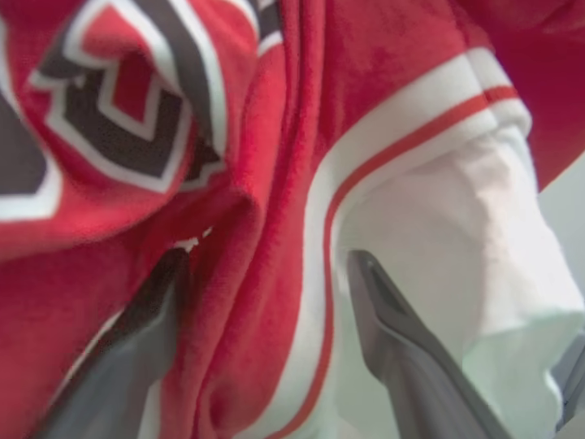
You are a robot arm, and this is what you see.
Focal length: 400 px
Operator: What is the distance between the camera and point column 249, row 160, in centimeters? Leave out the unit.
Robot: 7.8
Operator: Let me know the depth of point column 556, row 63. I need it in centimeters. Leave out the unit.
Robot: 10.5
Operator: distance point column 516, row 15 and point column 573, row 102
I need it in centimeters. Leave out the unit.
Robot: 3.2
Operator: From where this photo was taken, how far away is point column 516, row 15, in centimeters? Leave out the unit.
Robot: 9.5
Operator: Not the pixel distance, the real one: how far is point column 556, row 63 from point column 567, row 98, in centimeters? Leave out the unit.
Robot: 1.1
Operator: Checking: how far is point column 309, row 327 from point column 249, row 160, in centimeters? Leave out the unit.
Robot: 4.7
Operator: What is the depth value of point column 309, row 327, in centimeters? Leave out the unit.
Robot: 10.2
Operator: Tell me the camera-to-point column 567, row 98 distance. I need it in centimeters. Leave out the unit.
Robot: 11.1
